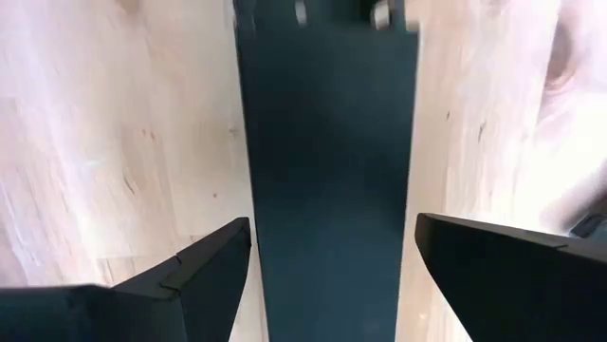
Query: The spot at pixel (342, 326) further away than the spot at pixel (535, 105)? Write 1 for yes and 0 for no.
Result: 0
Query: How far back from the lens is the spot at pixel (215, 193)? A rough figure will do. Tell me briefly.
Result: 145mm from the camera.
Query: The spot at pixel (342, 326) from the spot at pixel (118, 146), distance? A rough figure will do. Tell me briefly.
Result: Approximately 119mm.
